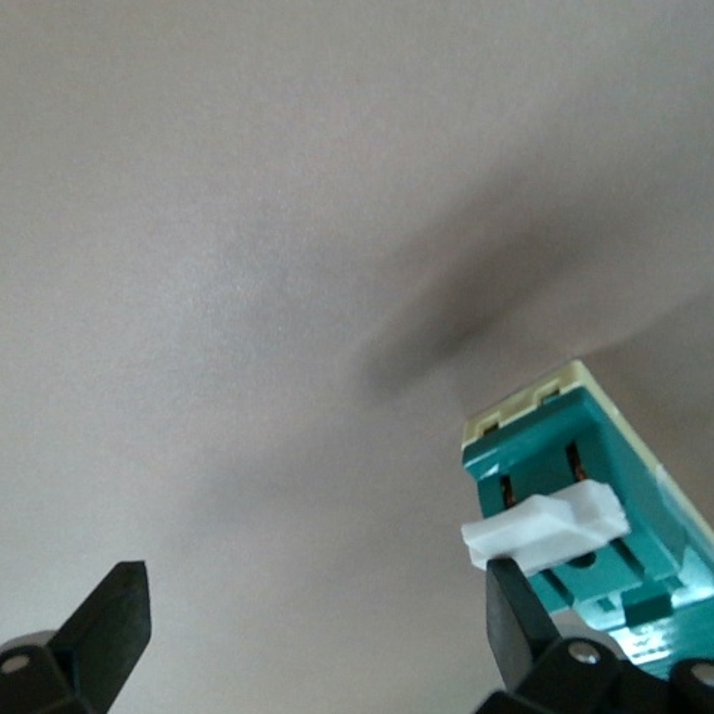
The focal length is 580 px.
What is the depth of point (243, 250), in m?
0.194
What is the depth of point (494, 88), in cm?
15.2
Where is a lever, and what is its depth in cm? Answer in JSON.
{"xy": [540, 527], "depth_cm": 14.7}
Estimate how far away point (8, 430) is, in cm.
26.8
